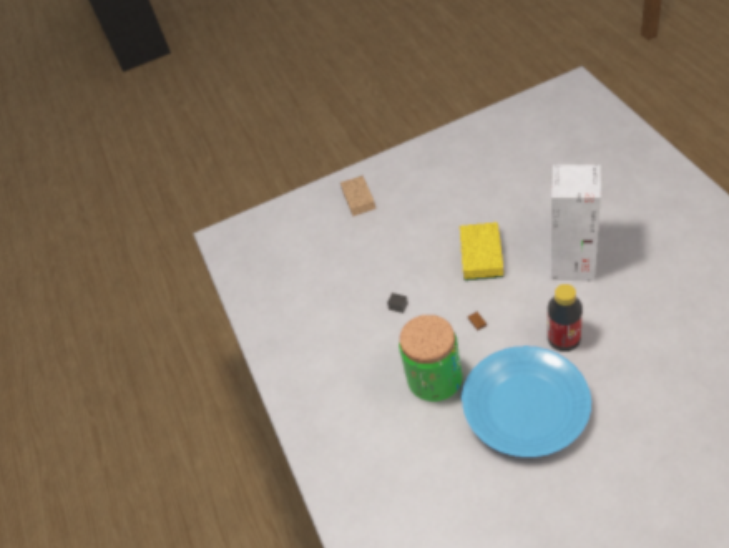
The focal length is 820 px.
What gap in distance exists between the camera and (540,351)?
4.080ft

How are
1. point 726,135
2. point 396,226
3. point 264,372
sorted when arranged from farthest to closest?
point 726,135 > point 396,226 > point 264,372

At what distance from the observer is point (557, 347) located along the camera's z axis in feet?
4.131

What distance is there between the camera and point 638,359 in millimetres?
1232

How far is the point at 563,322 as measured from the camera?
1203 mm

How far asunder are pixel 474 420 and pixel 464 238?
346 millimetres

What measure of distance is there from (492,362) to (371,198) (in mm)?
421

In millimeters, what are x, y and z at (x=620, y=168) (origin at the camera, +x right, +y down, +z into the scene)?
(464, -192, 1485)

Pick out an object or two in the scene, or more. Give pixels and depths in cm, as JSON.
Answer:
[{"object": "sponge", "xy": [480, 251], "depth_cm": 137.7}, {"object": "bottle", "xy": [565, 319], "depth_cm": 119.7}, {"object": "box", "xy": [575, 221], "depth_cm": 123.4}]

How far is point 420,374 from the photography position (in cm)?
118.3

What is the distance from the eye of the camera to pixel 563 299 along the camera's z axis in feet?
3.863

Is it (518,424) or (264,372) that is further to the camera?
(264,372)

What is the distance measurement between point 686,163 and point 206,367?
1.500m

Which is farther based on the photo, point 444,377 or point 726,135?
point 726,135

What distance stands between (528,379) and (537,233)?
11.76 inches

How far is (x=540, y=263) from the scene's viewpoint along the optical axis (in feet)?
4.522

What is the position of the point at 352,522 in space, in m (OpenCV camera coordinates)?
(-0.016, 0.347, 1.145)

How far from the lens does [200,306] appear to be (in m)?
2.585
